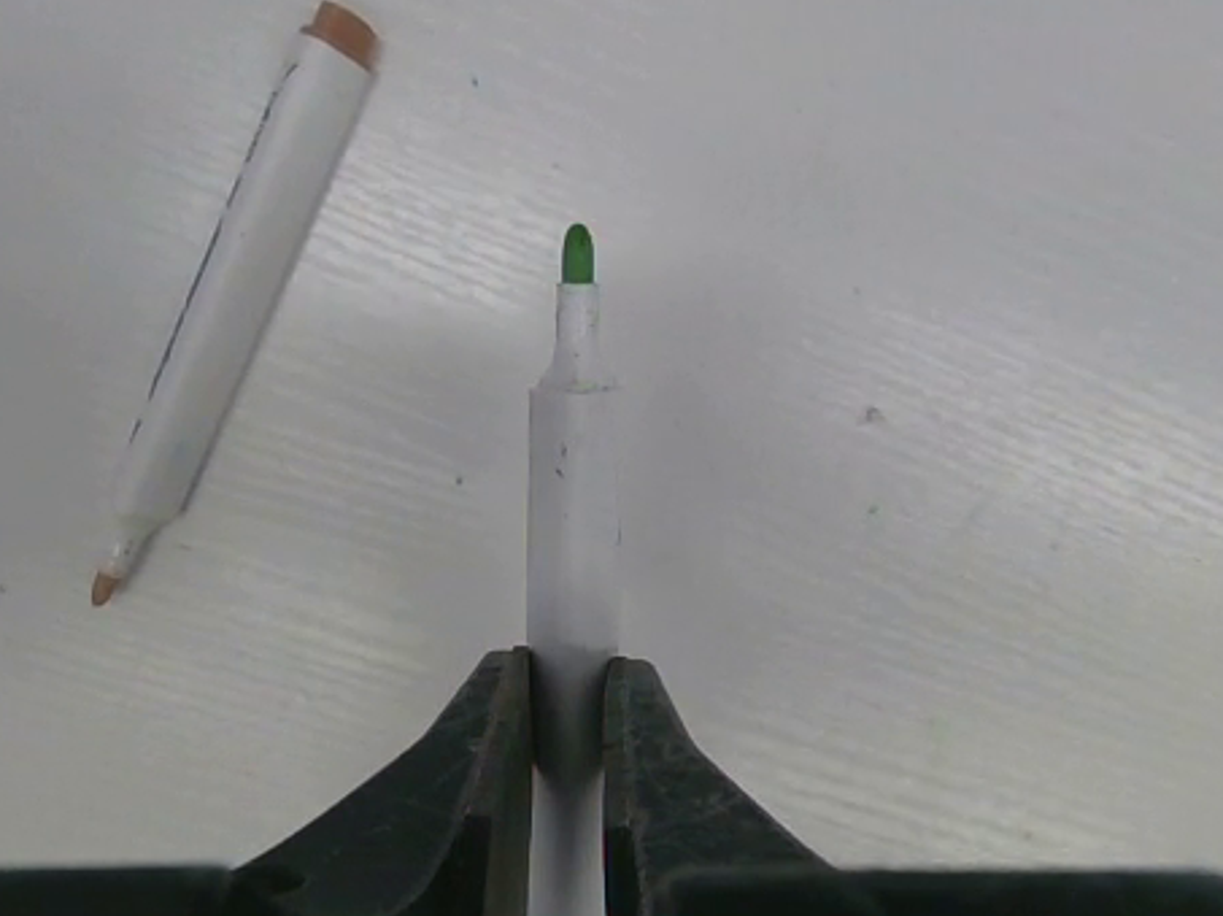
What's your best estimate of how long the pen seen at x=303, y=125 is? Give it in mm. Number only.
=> 112
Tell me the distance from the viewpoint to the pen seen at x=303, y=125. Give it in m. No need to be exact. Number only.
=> 0.18
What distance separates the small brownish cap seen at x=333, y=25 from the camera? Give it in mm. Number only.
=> 174
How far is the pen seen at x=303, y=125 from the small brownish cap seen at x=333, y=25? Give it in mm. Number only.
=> 17
